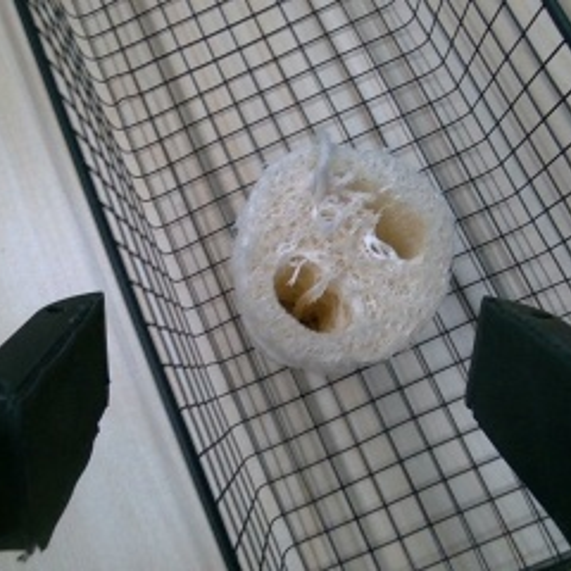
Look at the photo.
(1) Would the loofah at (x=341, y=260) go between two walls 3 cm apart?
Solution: No
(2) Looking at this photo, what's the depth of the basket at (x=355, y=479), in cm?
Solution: About 20.6 cm
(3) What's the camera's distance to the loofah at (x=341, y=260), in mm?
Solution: About 140 mm
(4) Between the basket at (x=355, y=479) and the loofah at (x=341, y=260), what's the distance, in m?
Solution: About 0.109 m
